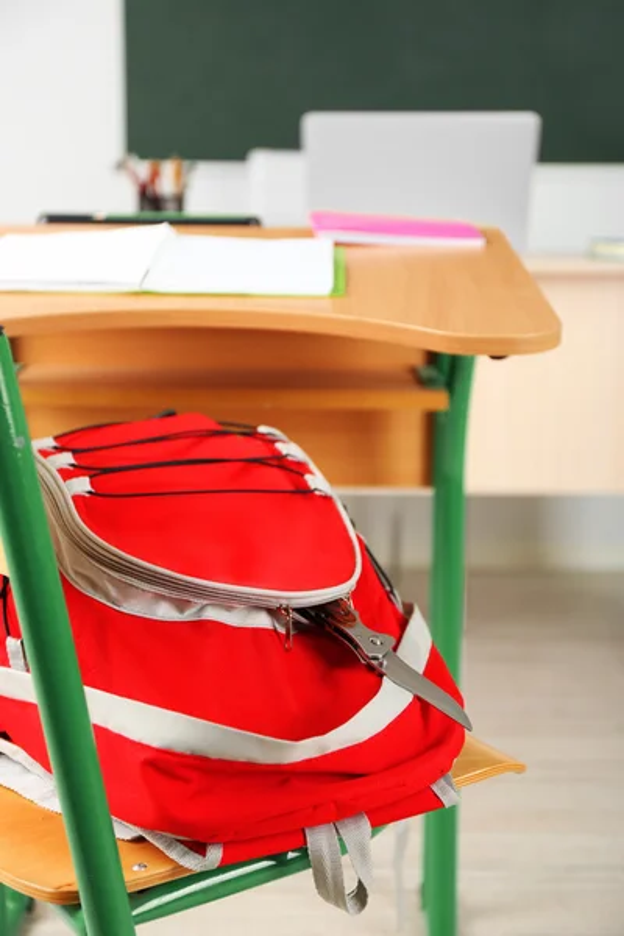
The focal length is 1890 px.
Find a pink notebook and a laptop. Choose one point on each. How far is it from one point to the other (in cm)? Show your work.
Pink notebook: at (393, 230), depth ≈ 203.0 cm
Laptop: at (423, 164), depth ≈ 285.6 cm
Difference in the image plane ≈ 21.8 cm
Depth difference = 285.6 − 203.0 = 82.6 cm
Straight-line distance = √(difference in the image plane² + depth difference²) = √(21.8² + 82.6²) = 85.4 cm
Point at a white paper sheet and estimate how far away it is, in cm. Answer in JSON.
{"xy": [244, 267], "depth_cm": 172.7}
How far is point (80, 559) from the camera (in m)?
1.464
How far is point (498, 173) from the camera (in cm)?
287.7
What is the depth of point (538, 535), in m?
3.471
